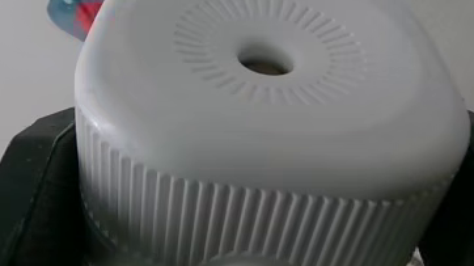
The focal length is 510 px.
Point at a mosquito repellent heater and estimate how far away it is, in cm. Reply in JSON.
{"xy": [273, 125], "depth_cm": 6.4}
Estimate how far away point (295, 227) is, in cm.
6.5
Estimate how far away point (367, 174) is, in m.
0.062
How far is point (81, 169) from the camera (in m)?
0.073
